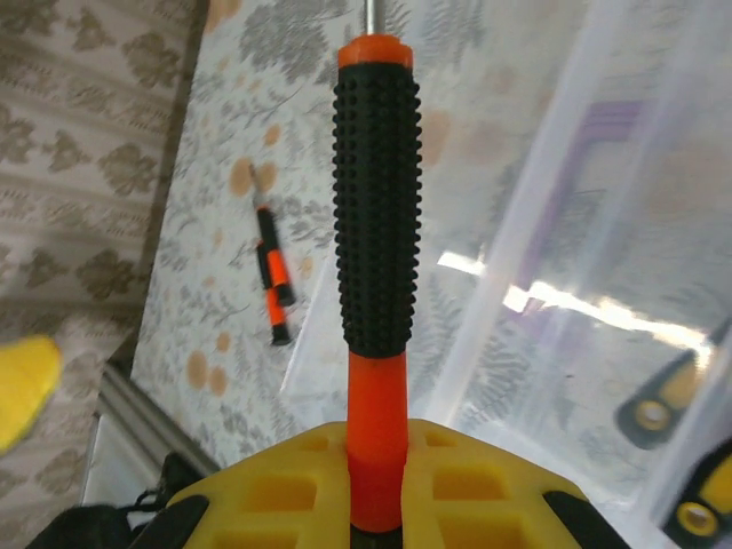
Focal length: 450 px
Depth of pixel x=498, y=18 from the viewer in centimeters? A rough figure will do. Leave out the unit.
Answer:
28
Give me the range from the camera to pixel x=627, y=293. Give it in centimeters. A rough figure will do. Leave out the unit.
Answer:
22
Which of pixel x=487, y=296 and pixel x=439, y=443 is at the front, depth-wise?
Answer:
pixel x=439, y=443
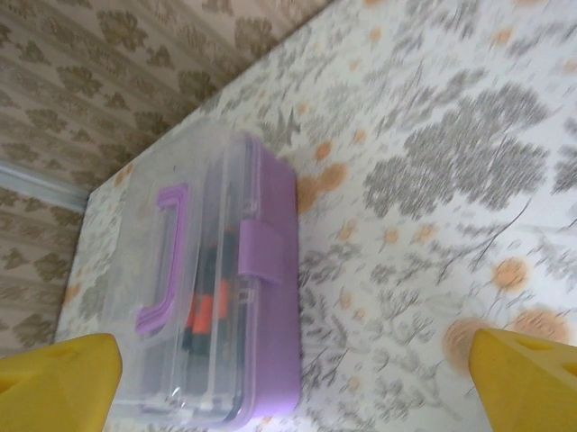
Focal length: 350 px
Depth of pixel x=528, y=396 from the viewer in centimeters? A rough figure will do. Leave out the unit.
Answer:
7
Give me the range from the camera to pixel x=233, y=290. Give it in centimeters. A rough figure will do. Leave out the unit.
Answer:
29
Which of pixel x=550, y=328 and pixel x=183, y=307 is at the front, depth-wise?
Answer:
pixel x=550, y=328
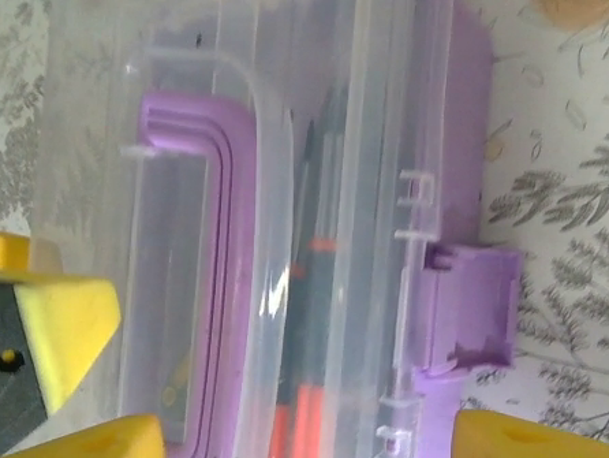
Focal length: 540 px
Depth of pixel x=219, y=397 from the viewer in centimeters? A rough figure will do. Leave out the unit.
Answer:
15
Give me the range from the camera to pixel x=514, y=395. Give it in centimeters. A rough figure will do. Leave out the unit.
Answer:
22
Which of pixel x=363, y=268 and pixel x=557, y=29 is at the front, depth-wise?
Answer:
pixel x=363, y=268
